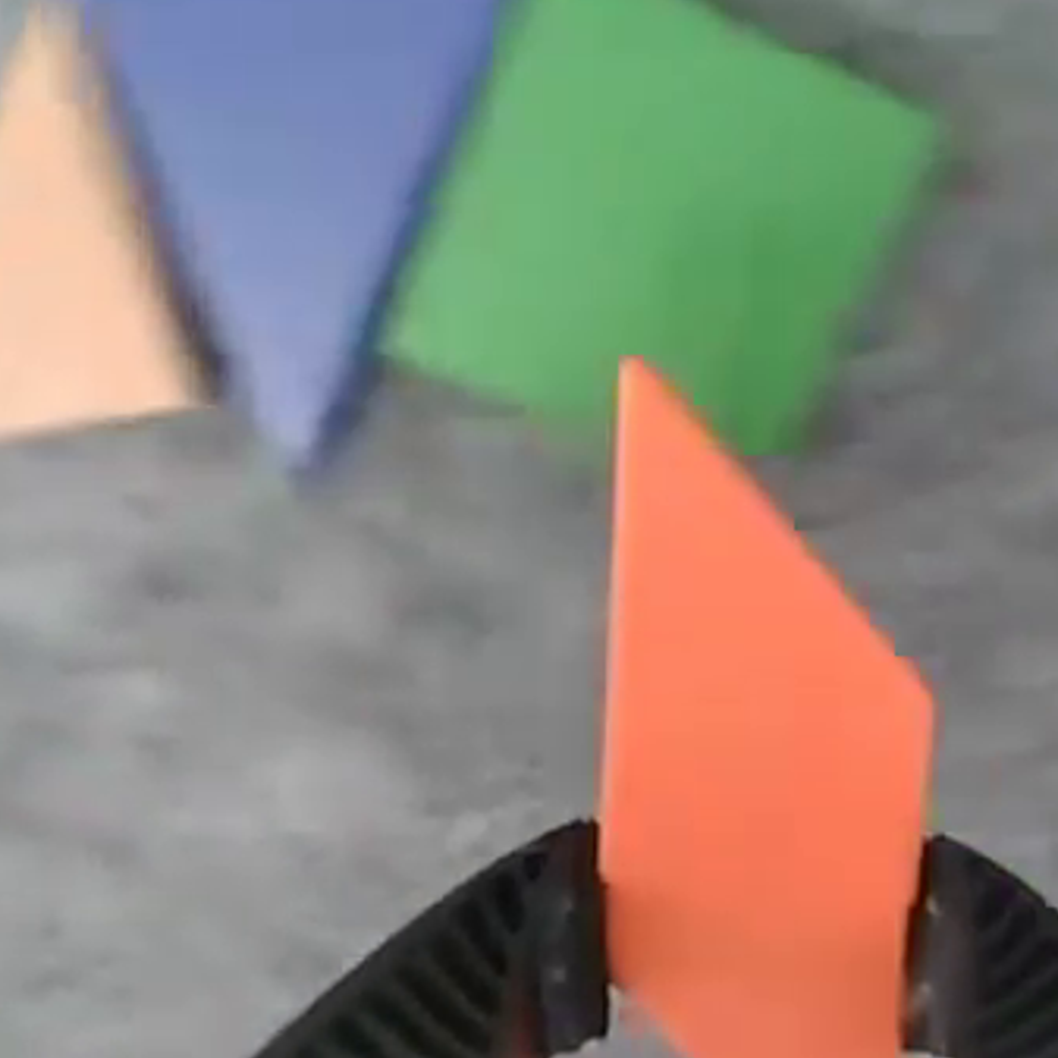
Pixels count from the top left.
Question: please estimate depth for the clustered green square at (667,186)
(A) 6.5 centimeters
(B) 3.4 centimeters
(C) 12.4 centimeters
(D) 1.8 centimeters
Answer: (C)

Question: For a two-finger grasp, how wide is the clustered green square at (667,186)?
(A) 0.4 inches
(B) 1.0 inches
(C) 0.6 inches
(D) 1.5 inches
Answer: (D)

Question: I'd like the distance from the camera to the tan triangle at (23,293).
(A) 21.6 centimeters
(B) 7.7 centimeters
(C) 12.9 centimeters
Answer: (C)

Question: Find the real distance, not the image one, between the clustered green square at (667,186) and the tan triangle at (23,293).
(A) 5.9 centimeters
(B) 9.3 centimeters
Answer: (A)

